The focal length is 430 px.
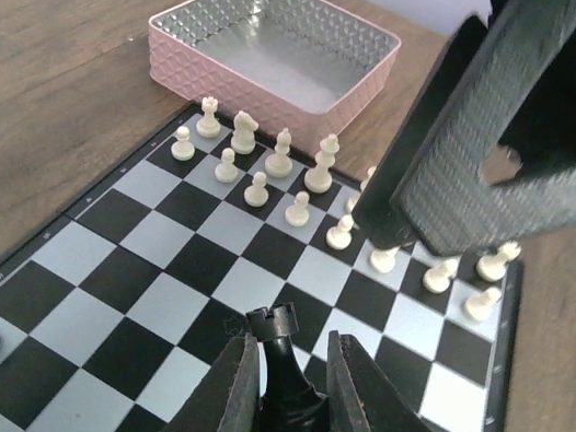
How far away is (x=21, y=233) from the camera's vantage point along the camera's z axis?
259 mm

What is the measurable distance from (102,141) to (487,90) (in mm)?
302

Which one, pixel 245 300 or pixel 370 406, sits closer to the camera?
pixel 370 406

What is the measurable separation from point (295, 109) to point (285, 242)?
101mm

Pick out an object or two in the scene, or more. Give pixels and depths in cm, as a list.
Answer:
- black rook (276,357): 9.0 cm
- board (101,302): 22.5 cm

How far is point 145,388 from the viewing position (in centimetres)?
20.3

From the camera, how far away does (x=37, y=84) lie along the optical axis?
0.343 meters

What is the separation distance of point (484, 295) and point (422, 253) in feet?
0.160

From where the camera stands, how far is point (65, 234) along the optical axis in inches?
9.70

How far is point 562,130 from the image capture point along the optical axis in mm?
129

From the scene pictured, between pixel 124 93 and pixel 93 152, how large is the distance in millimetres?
74

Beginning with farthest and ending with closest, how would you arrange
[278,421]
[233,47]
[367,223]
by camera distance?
[233,47] > [367,223] > [278,421]

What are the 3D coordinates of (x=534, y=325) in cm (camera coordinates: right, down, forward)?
(16.8, 7.4, 28.9)

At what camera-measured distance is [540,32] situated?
0.070 m

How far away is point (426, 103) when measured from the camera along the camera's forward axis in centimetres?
12.7

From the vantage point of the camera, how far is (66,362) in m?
0.204

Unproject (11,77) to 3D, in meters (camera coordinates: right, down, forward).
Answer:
(-0.224, -0.113, 0.343)

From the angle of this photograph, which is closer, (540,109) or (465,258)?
(540,109)
